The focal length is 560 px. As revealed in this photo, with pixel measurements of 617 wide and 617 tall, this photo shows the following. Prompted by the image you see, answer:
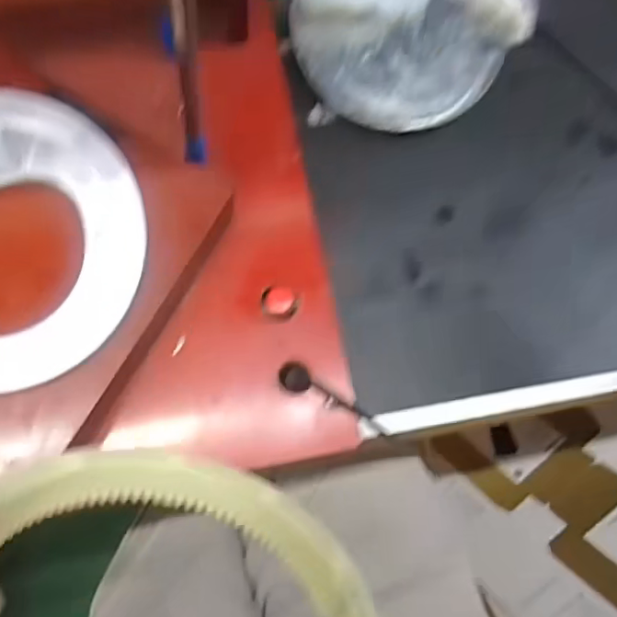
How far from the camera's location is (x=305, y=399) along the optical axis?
28.4 cm

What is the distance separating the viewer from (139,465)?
7.63 inches

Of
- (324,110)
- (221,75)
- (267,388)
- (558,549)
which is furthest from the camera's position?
(558,549)

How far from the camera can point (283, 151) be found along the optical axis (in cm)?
32.1

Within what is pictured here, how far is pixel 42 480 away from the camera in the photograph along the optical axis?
16.6cm

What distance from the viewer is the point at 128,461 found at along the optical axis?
192mm

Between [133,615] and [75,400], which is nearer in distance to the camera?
[75,400]

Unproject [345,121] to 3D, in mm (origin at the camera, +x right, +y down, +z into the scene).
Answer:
(19, -109, 384)

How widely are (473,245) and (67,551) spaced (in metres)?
0.963

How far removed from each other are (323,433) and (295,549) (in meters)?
0.102

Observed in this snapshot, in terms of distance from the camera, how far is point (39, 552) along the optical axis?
0.937 m

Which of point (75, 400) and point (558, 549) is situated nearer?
point (75, 400)

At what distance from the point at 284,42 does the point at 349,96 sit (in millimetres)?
51

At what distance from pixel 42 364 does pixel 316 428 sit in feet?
0.441

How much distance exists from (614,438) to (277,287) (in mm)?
852

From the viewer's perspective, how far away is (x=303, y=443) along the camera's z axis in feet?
0.912

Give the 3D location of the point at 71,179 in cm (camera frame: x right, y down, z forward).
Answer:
(-10.8, -5.5, 26.0)

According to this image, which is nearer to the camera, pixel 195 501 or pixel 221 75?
pixel 195 501

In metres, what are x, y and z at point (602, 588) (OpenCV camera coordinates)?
(0.396, 0.384, 0.740)

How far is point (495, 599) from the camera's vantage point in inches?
31.50

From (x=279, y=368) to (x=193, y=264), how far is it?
69 mm

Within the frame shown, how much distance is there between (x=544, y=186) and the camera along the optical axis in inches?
15.28

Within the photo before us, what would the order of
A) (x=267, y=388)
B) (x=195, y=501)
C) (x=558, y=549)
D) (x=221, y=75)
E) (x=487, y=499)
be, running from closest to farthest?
1. (x=195, y=501)
2. (x=267, y=388)
3. (x=221, y=75)
4. (x=558, y=549)
5. (x=487, y=499)
